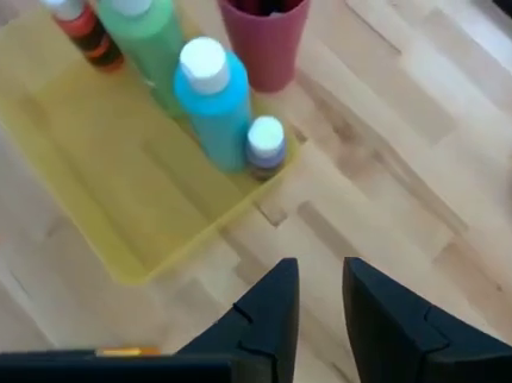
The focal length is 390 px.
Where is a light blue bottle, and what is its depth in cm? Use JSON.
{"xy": [211, 75], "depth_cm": 23.3}
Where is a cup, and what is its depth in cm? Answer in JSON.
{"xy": [266, 36], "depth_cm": 30.4}
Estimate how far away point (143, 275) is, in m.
0.367
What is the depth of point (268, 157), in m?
0.308
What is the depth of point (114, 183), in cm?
38.2
